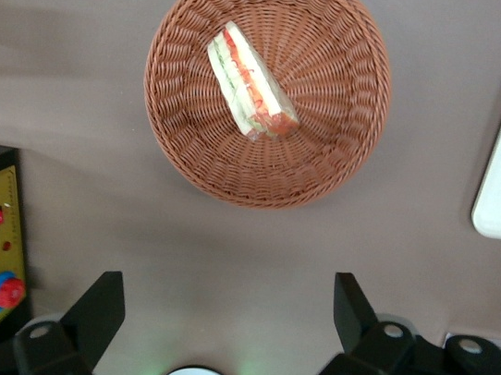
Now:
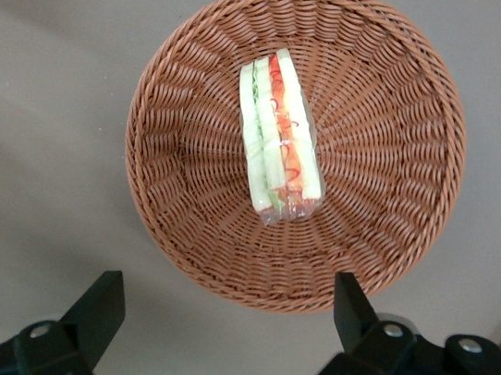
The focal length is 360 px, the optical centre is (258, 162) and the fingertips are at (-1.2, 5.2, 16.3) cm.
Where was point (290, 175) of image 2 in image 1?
[257, 104]
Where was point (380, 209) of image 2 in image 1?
[347, 106]
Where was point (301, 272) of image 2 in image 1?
[308, 173]
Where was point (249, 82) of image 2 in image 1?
[214, 55]
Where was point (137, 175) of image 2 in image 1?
[169, 148]
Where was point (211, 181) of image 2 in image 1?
[220, 134]
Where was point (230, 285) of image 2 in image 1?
[260, 198]
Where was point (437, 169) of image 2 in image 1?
[372, 77]
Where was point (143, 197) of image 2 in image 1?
[179, 161]
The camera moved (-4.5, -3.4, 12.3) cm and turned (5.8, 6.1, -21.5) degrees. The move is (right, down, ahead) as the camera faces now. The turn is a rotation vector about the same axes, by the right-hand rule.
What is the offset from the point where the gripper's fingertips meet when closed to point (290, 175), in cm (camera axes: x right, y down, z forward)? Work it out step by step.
In image 1: (257, 104)
Lens distortion: small
Without the rotation = (257, 104) rotated by (-5.8, -6.1, 21.5) degrees = (234, 137)
Parallax in x = 234 - 290 = -56 px
Pixels from centre = 234 - 258 = -24 px
Depth = (focal length × move right - pixels from centre × move ahead) / parallax = (360 × (-4.5) - (-24) × 12.3) / (-56) = (-1620 - (-295.2)) / (-56) = -1324.8 / (-56) = 23.7 cm
Right of the camera = (x - centre x) × depth / focal length = (290 - 258) × 23.7 / 360 = 2.1 cm
Down from the camera = (y - centre y) × depth / focal length = (175 - 162) × 23.7 / 360 = 0.9 cm
From the fingertips = (right, down, depth) - fingertips = (2.1, 0.9, 23.7) - (-1.2, 5.2, 16.3) = (3.3, -4.3, 7.4) cm
Would closing now pinch that exact spot? no
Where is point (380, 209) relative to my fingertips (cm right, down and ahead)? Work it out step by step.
In image 1: (347, 106)
Lens distortion: small
Without the rotation = (347, 106) rotated by (-5.8, -6.1, 21.5) degrees = (315, 171)
Parallax in x = 315 - 380 = -65 px
Pixels from centre = 315 - 258 = 57 px
Depth = (focal length × move right - pixels from centre × move ahead) / parallax = (360 × (-4.5) - 57 × 12.3) / (-65) = (-1620 - 701.1) / (-65) = -2321.1 / (-65) = 35.7 cm
Right of the camera = (x - centre x) × depth / focal length = (380 - 258) × 35.7 / 360 = 12.1 cm
Down from the camera = (y - centre y) × depth / focal length = (209 - 162) × 35.7 / 360 = 4.7 cm
From the fingertips = (right, down, depth) - fingertips = (12.1, 4.7, 35.7) - (-1.2, 5.2, 16.3) = (13.3, -0.5, 19.4) cm
Would closing now pinch that exact spot? no
